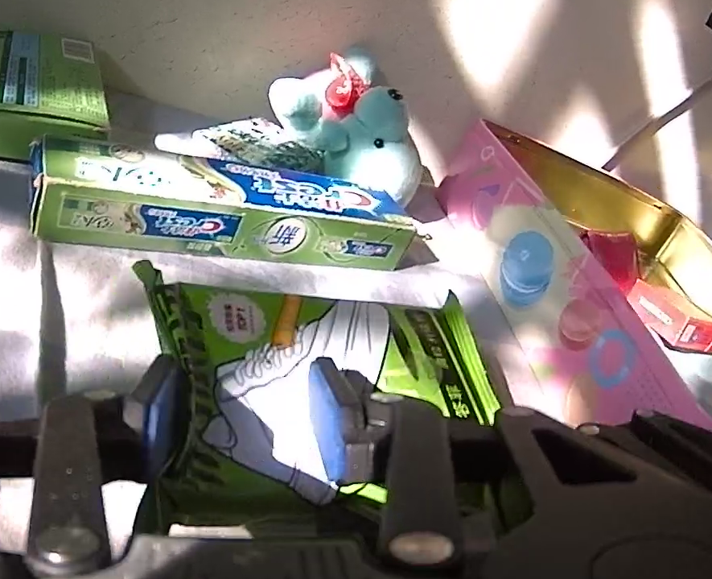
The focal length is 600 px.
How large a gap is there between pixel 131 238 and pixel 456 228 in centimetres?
25.1

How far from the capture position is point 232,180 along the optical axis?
27.2cm

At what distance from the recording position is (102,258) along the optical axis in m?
0.237

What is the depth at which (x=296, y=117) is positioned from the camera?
34.2cm

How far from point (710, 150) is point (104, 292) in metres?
0.593

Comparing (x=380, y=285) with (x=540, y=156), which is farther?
(x=540, y=156)

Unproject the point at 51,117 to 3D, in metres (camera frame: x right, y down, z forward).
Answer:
(-0.141, -0.080, 0.246)

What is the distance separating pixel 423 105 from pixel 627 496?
1.306 feet

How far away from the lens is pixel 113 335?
0.210m

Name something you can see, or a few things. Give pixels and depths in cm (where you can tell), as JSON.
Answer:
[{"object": "teal plush", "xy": [362, 123], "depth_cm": 34.6}, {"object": "green foil packet", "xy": [339, 341]}, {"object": "flat patterned sachet", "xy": [249, 138], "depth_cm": 33.7}, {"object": "smaller green box", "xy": [34, 95], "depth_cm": 25.0}, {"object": "green Crest toothpaste box", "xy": [225, 215], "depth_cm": 26.0}, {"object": "pink tin", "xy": [565, 293], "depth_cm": 31.8}]

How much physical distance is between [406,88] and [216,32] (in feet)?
0.474

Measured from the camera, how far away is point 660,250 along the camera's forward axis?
58.2 cm

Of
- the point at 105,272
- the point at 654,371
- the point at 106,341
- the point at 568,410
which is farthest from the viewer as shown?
the point at 568,410

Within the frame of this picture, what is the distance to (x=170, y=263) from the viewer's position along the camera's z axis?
25.5cm

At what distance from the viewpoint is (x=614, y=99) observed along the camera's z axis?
18.61 inches

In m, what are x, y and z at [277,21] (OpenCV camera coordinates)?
(-0.047, -0.175, 0.364)

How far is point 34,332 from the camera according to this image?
0.191m

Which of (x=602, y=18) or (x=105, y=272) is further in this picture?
(x=602, y=18)
